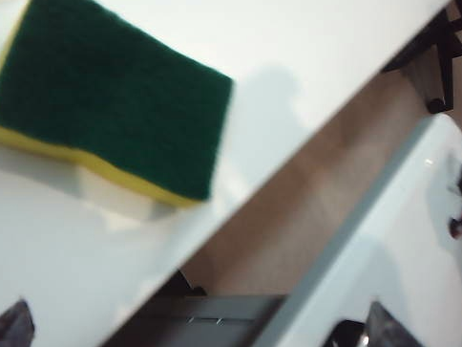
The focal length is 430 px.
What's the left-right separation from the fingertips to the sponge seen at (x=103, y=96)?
left 5 cm
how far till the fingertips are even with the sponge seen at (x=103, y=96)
11 cm
